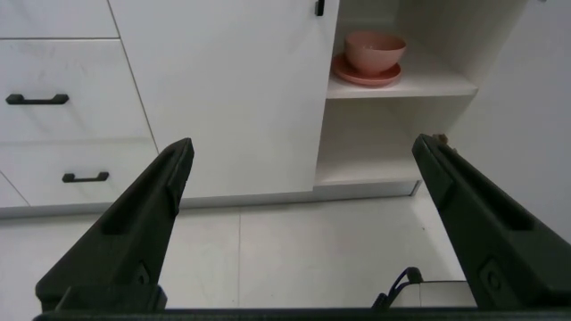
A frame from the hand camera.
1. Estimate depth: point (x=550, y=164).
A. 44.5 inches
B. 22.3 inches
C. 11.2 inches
B
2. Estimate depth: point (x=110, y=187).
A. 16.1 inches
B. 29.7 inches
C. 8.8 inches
B
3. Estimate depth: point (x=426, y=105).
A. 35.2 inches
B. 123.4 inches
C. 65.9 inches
A
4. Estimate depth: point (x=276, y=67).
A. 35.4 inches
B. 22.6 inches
B
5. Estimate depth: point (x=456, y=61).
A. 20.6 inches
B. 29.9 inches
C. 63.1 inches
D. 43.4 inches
B
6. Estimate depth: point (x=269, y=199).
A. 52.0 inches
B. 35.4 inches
B
